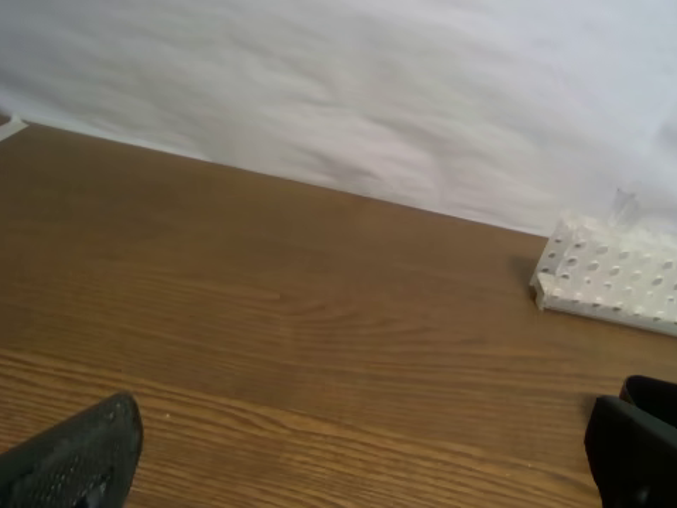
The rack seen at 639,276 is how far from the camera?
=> 429 millimetres.
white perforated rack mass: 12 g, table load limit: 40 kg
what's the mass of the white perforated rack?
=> 12 g
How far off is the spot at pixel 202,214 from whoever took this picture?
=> 522 millimetres.
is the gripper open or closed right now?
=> Open, fingers wide apart
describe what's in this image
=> A mostly bare brown wood-grain surface in front of a white backdrop, with a white perforated rack-like object at the right edge and dark gripper fingers in the bottom corners.
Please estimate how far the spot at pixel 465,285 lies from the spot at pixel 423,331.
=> 106 millimetres.
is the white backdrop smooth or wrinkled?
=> The white backdrop is slightly wrinkled.
